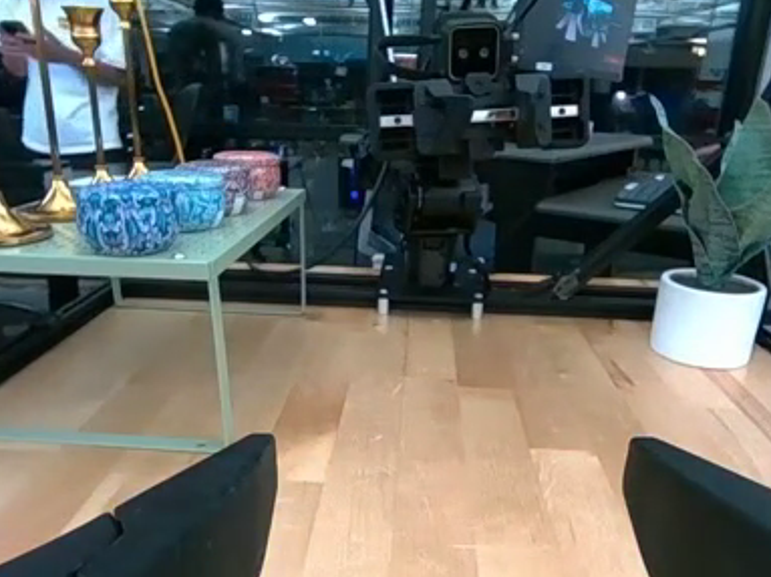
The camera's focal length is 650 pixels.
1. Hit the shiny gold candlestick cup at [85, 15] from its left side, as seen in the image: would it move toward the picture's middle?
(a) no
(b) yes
b
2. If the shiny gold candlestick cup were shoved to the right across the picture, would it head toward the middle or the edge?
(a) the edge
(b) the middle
b
